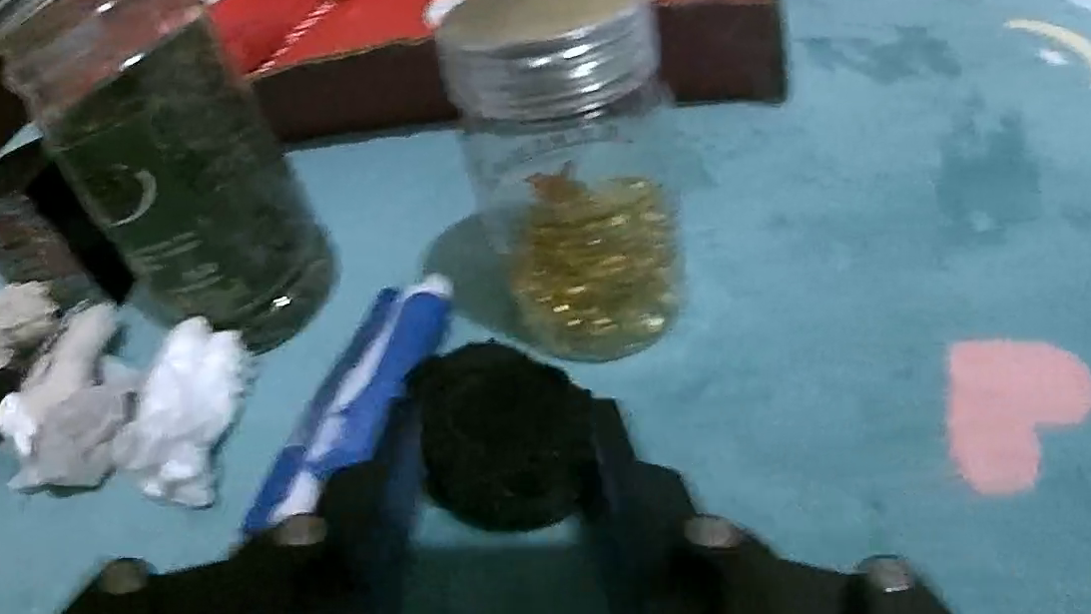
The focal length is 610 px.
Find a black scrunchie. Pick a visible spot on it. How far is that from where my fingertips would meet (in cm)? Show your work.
Where the fingertips would meet: at (507, 431), depth ≈ 12.9 cm
Black scrunchie: at (508, 445), depth ≈ 11.0 cm
Forward = object depth − fingertip depth = 11.0 − 12.9 = -1.9 cm
Right of the fingertips ≈ 0.0 cm
Down from the fingertips ≈ -0.3 cm
Total distance = √(forward² + right² + down²) = √((-1.9)² + 0.0² + (-0.3)²) = 1.9 cm
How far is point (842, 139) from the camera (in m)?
0.172
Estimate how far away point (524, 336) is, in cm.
15.0
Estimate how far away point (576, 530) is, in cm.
11.1
